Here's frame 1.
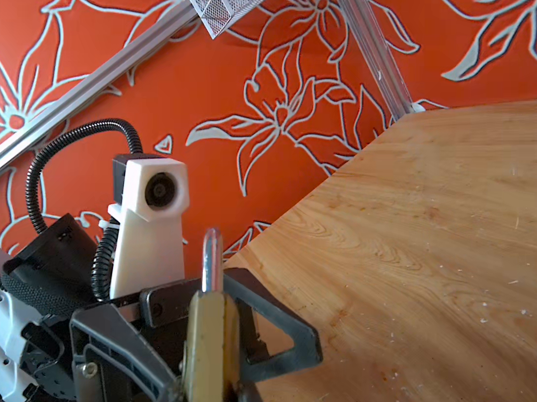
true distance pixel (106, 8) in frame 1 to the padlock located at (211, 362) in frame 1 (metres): 0.69
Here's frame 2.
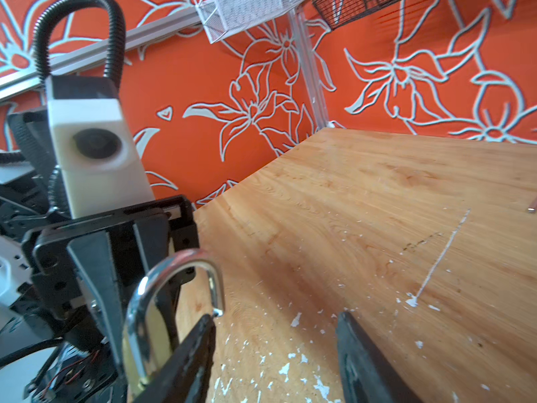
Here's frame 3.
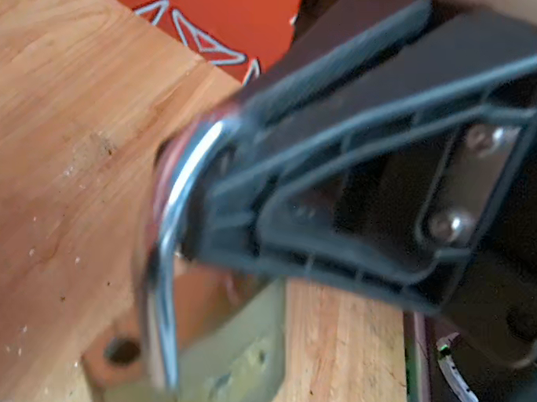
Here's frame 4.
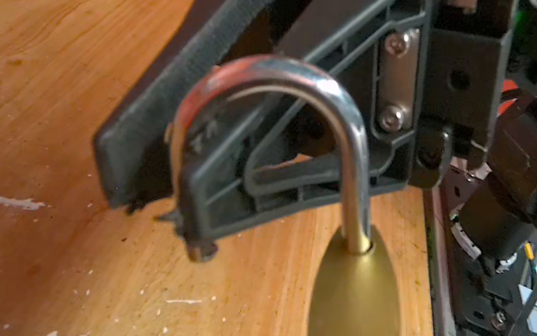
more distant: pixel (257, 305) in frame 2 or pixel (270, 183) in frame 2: pixel (270, 183) in frame 2
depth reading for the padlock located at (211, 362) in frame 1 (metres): 0.08
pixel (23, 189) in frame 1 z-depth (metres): 0.58
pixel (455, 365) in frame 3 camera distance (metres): 0.42
